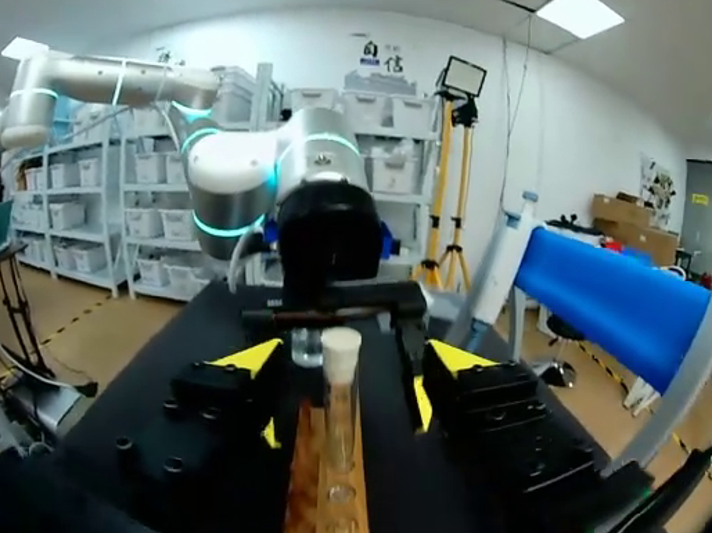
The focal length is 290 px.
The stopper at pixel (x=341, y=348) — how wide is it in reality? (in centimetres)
1.9 cm

